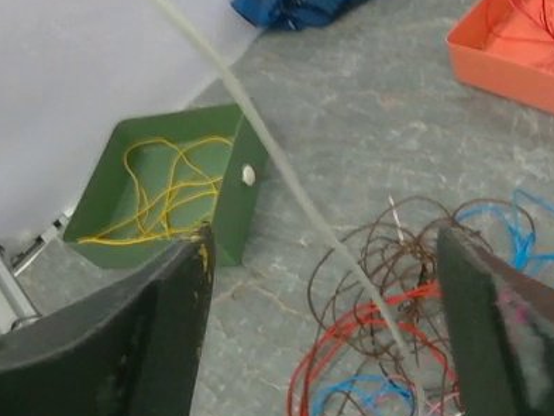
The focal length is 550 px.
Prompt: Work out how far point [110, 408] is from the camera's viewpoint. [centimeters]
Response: 8.5 cm

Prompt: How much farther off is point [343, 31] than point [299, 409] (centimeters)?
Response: 26.5 cm

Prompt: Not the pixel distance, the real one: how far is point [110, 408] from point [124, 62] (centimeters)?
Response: 75.2 cm

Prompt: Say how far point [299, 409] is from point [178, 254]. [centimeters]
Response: 38.5 cm

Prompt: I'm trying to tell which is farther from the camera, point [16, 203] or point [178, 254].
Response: point [16, 203]

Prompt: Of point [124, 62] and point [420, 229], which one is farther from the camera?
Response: point [124, 62]

